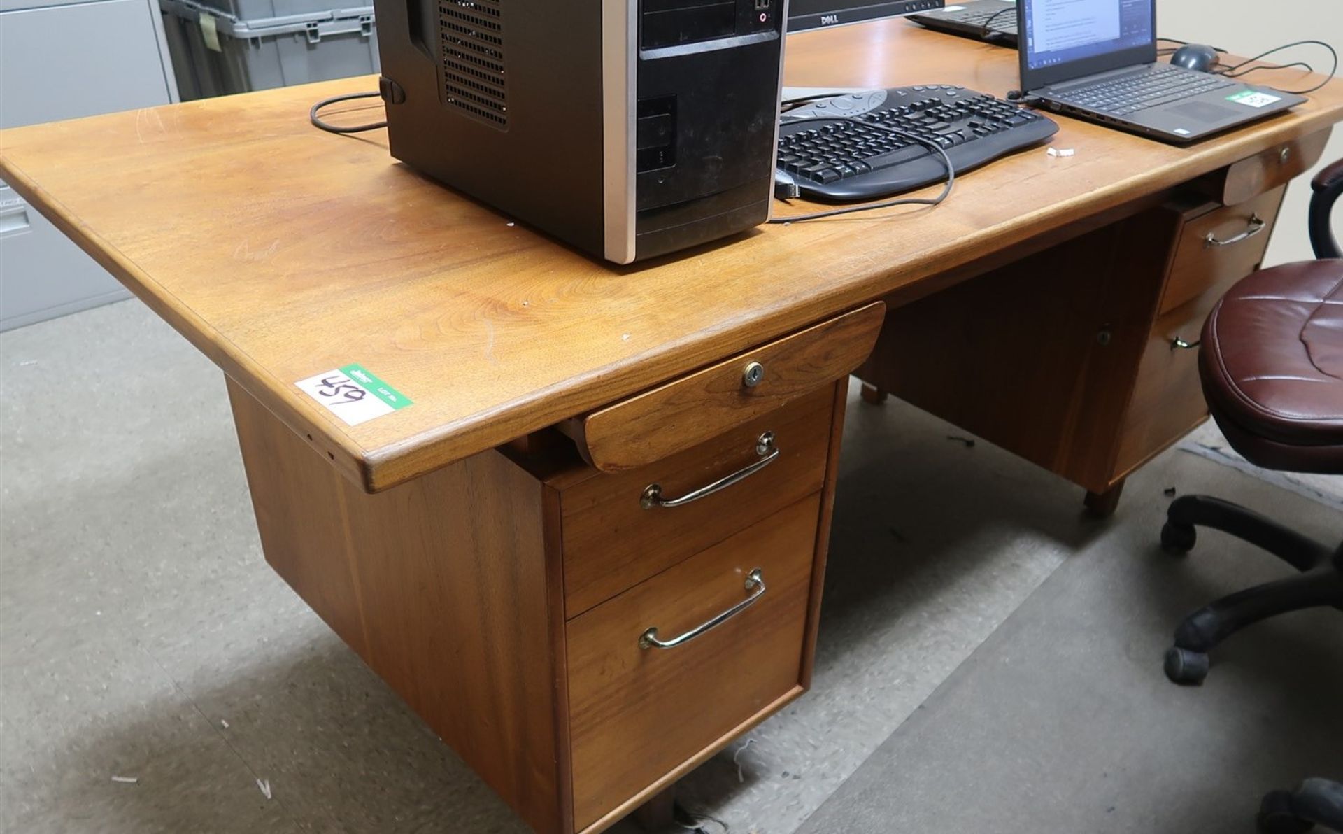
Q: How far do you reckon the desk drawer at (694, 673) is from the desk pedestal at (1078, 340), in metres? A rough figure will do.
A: 1.07
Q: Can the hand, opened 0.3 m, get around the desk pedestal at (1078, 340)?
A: No.
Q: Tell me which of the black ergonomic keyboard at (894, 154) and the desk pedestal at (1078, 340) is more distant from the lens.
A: desk pedestal
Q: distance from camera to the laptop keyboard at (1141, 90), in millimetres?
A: 2107
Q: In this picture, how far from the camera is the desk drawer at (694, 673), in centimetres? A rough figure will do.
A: 170
